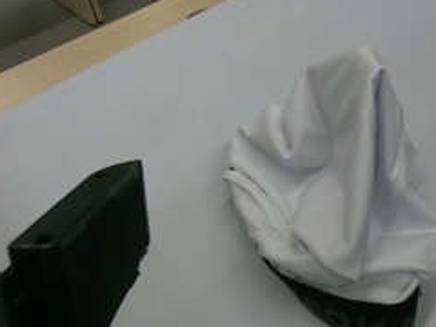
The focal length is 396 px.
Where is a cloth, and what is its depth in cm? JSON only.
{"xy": [337, 199], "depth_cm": 22.6}
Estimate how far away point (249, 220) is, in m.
0.25
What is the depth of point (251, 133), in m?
0.28
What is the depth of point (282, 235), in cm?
23.8
